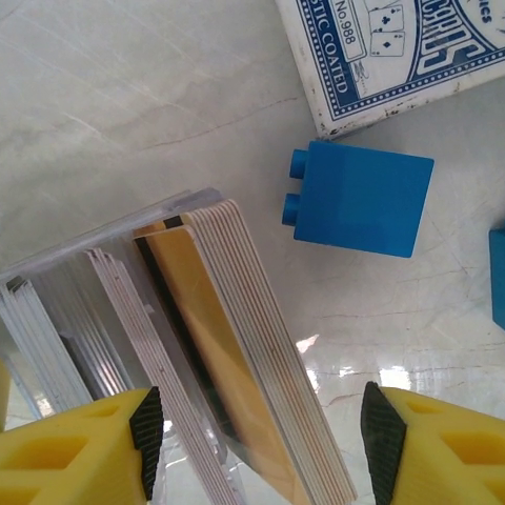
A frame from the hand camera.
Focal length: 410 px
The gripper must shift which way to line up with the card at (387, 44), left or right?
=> right
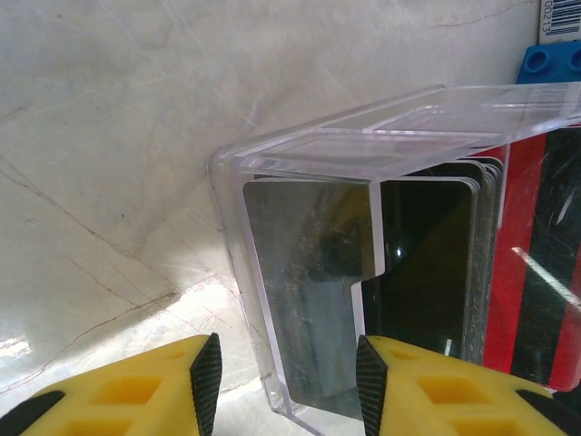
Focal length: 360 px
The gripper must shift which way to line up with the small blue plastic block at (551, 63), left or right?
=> right
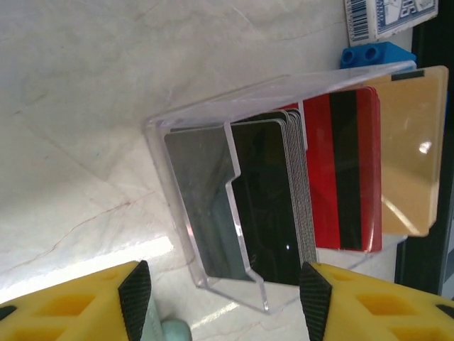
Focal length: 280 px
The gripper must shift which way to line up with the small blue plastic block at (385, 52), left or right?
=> right
